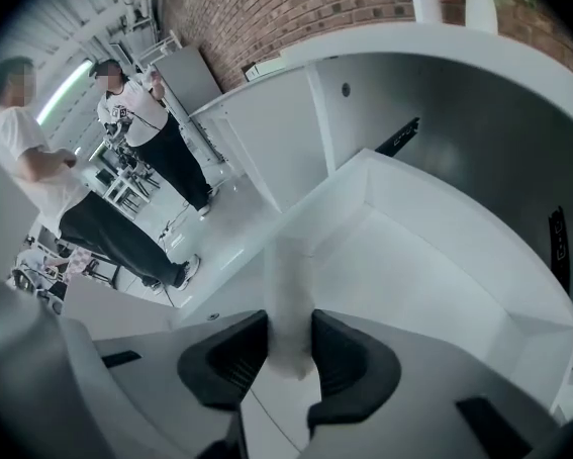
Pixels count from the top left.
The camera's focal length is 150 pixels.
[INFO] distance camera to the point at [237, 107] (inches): 19
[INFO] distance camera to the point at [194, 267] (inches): 35
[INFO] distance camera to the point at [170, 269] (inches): 32
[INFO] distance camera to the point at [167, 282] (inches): 31
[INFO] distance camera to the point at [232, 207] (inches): 46
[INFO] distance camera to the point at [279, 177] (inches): 32
